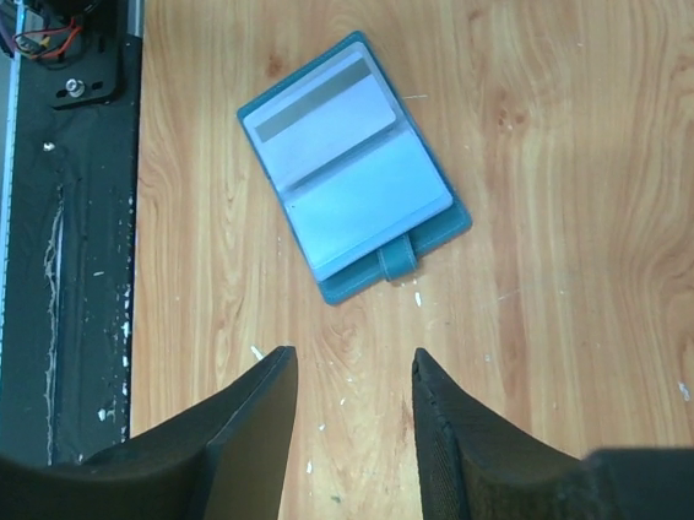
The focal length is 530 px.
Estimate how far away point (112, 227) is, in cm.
39.9
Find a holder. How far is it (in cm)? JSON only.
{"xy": [352, 166], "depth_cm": 33.5}
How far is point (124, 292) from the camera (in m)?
0.39
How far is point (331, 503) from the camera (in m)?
0.32
